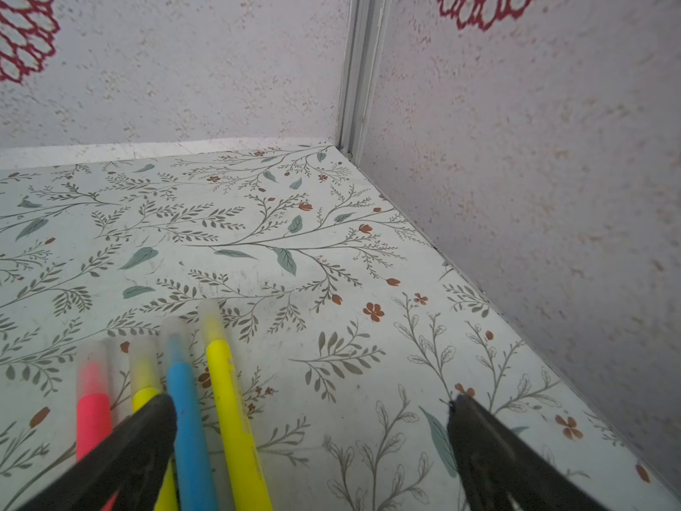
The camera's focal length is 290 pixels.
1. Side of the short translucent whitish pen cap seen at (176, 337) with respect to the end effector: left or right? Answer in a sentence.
In the photo, the short translucent whitish pen cap seen at (176, 337) is found to the left of the gripper.
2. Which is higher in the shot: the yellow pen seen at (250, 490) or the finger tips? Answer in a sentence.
In the shot, the finger tips appear higher than the yellow pen seen at (250, 490).
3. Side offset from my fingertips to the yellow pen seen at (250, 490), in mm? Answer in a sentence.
The TCP must translate sideways to align with the yellow pen seen at (250, 490), by 29 mm left.
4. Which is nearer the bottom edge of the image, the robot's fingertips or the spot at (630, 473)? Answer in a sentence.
The spot at (630, 473) is nearer the bottom of the image than the robot's fingertips.
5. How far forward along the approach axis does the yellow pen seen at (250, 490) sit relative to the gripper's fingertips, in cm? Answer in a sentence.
The forward offset of the yellow pen seen at (250, 490) from the gripper's fingertips along the approach axis is 1.1 cm.
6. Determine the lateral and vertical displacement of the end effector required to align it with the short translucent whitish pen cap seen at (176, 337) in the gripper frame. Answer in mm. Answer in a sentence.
Aligning the claw with the short translucent whitish pen cap seen at (176, 337) in the gripper's own frame takes 91 mm left and 49 mm down.
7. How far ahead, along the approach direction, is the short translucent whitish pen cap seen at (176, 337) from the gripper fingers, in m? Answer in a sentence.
Ignoring sideways offset, the short translucent whitish pen cap seen at (176, 337) is ahead of the fingertips along the gripper's pointing direction by 0.085 m.
